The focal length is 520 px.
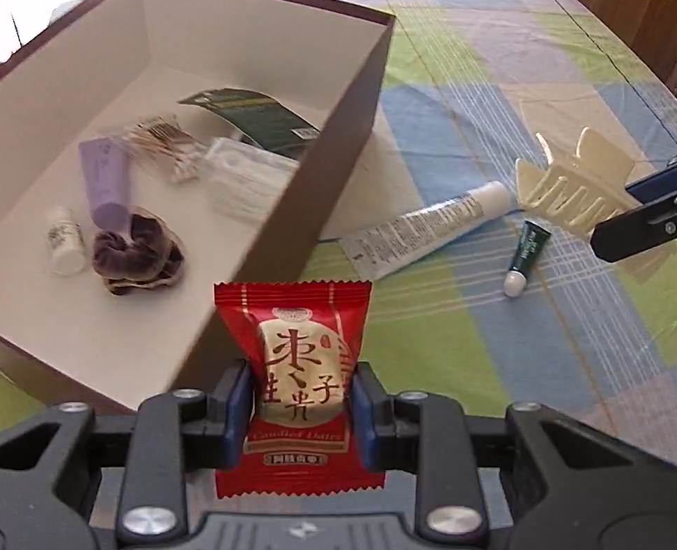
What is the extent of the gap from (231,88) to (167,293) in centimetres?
23.6

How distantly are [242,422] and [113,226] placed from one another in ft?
0.917

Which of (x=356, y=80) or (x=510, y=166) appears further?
(x=510, y=166)

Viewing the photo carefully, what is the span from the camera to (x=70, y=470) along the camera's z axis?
7.1 centimetres

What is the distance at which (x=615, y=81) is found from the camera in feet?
1.886

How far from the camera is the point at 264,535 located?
0.058m

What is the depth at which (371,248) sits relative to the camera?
1.256 feet

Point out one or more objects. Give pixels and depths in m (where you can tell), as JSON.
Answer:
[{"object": "dark green packet", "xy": [254, 116], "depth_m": 0.412}, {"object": "clear packet", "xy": [243, 182]}, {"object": "small white bottle", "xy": [64, 241], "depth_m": 0.327}, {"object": "red candied-date packet", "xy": [294, 387], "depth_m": 0.142}, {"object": "brown box", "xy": [354, 108]}, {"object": "dark velvet scrunchie", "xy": [135, 255], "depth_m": 0.321}]

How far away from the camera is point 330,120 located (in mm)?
282

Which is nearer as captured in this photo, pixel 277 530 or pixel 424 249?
pixel 277 530

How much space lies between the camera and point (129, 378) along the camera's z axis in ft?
0.995

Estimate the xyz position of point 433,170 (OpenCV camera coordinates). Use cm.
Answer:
(8.3, -9.0, 44.1)

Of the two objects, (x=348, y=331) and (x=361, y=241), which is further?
(x=361, y=241)

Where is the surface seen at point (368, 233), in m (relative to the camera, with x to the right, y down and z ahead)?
(0.022, -0.031, 0.390)

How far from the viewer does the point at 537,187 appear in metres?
0.214

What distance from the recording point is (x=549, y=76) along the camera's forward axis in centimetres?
55.4

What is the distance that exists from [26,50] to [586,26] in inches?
28.83

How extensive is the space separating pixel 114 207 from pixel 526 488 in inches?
13.43
